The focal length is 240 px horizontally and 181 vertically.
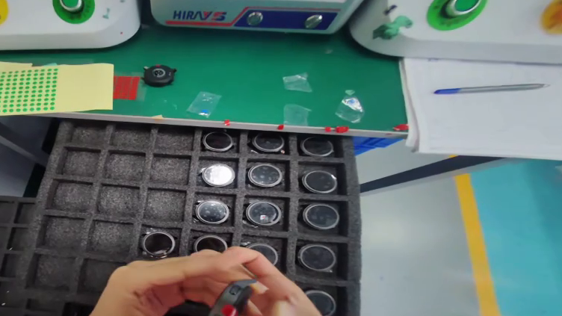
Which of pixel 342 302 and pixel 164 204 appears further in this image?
pixel 342 302

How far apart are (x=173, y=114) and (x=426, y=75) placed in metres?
0.354

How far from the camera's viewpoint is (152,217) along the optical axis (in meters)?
0.286

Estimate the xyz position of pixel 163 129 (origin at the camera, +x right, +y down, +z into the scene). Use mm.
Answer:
(-168, -67, 351)

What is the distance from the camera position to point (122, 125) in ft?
1.101

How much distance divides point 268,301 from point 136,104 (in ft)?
1.124

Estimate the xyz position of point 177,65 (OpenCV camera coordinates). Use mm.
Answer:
(-148, -190, 371)

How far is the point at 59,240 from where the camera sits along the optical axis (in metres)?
0.222

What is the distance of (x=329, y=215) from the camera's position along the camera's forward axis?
367mm

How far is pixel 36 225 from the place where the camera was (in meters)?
0.204

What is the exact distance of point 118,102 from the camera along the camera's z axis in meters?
0.310

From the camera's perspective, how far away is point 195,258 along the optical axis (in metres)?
0.132

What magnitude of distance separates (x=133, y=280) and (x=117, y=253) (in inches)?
7.71

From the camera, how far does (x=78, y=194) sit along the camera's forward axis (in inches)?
10.24

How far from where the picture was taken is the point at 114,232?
0.850ft

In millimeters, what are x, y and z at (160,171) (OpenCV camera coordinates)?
(-162, 18, 323)

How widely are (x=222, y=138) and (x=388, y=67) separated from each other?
0.891 ft

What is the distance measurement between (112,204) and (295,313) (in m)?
0.279

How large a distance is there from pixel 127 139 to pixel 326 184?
296 millimetres
